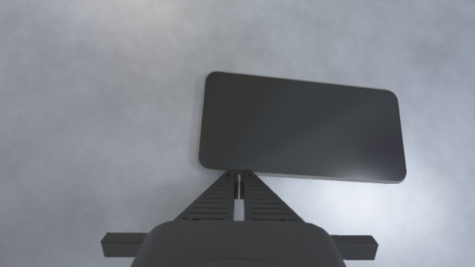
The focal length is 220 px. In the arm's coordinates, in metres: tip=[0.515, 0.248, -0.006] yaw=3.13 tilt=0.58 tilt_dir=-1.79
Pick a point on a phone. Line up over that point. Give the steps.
Phone: pixel (299, 129)
Where the gripper would land: (237, 177)
Gap right in the picture: about 0.045 m
Gap up in the picture: about 0.036 m
Picture right, in the arm's axes = (cos(yaw), sin(yaw)) = (cos(3.13), sin(3.13)) = (-1.000, 0.012)
Picture up, in the arm's axes = (-sin(yaw), cos(yaw)) = (-0.012, -1.000)
Move = gap right * picture right + gap up * picture up = 0.045 * (-1.000, 0.012) + 0.036 * (-0.012, -1.000) = (-0.045, -0.035) m
Target = tip + move = (0.515, 0.248) + (-0.045, -0.035) = (0.470, 0.213) m
Length of the move = sqrt((-0.045)^2 + (-0.035)^2) = 0.057 m
Lined up to begin with (within 0.02 m)? 0.057 >= 0.02, so no
